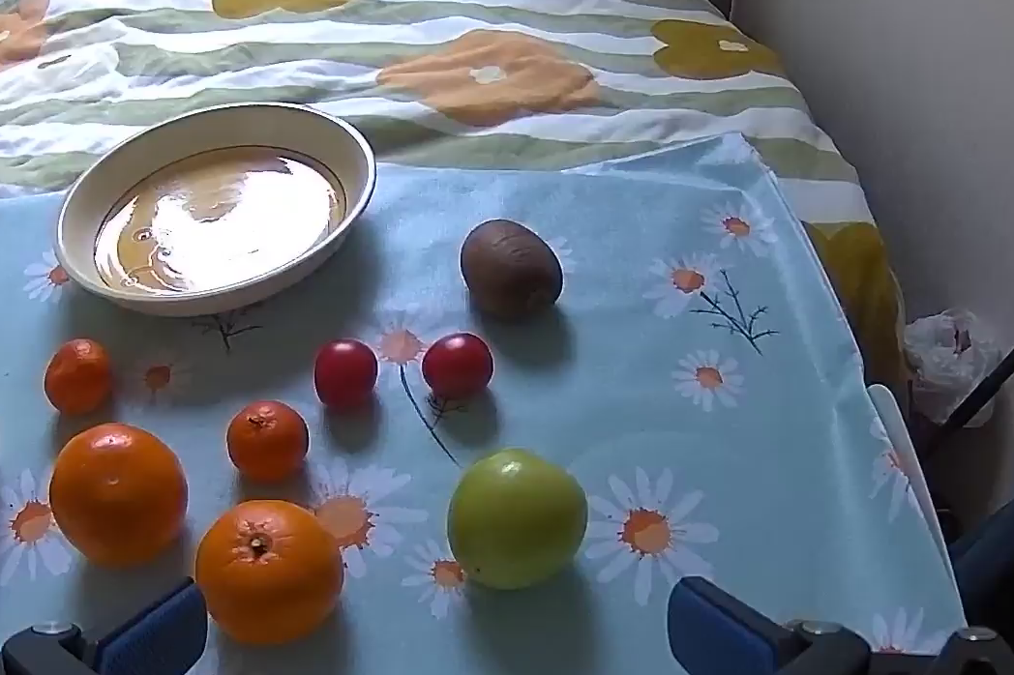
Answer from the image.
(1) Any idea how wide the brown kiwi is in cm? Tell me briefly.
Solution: About 4.8cm, judging by the image.
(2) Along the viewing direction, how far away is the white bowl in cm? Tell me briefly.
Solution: It's roughly 46.3cm from the lens.
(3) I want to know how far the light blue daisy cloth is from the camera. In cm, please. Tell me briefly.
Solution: About 35.8cm.
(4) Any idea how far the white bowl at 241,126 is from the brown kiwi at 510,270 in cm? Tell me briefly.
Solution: About 23.7cm, straight-line.
